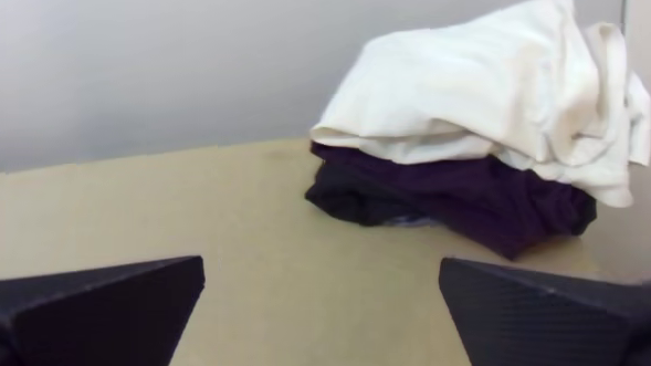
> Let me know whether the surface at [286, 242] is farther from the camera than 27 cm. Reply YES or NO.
YES.
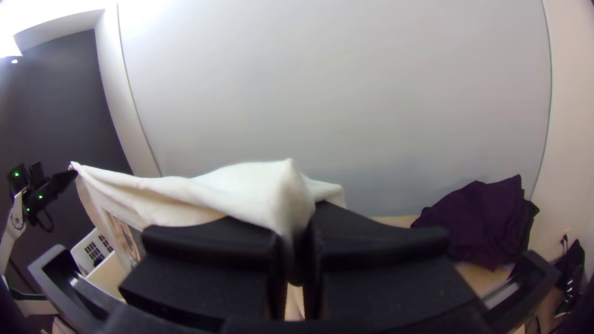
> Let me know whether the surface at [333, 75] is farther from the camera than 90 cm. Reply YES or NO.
NO.
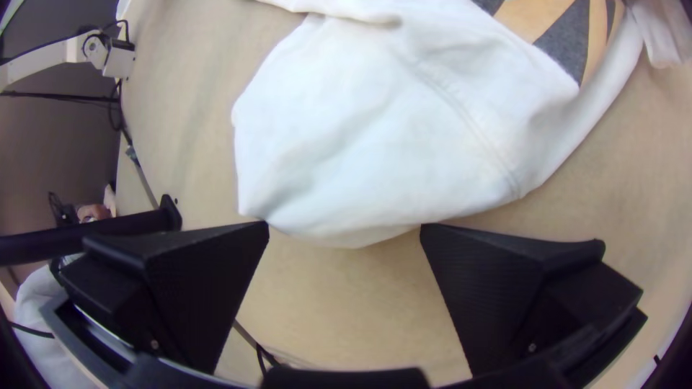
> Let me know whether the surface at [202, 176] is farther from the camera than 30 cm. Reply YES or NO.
NO.
